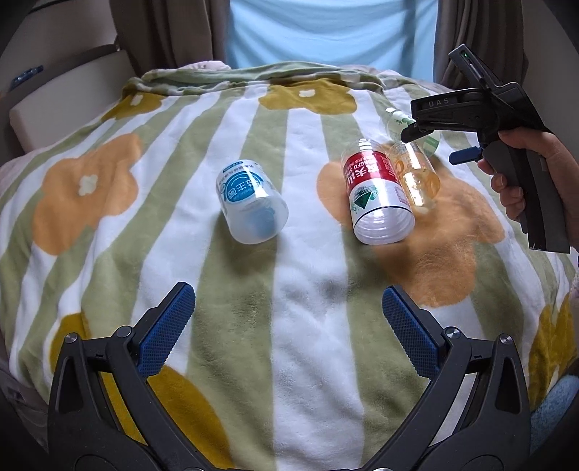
1. i need the depth for the spot at 277,97
(a) 28.4 centimetres
(b) 49.6 centimetres
(b)
2. What depth would a depth sensor at the camera report for the spot at 358,295?
(a) 9.3 centimetres
(b) 18.3 centimetres
(c) 4.7 centimetres
(b)
3. How far is the spot at 354,199 from where the picture was taken?
(a) 31.6 centimetres
(b) 21.2 centimetres
(b)
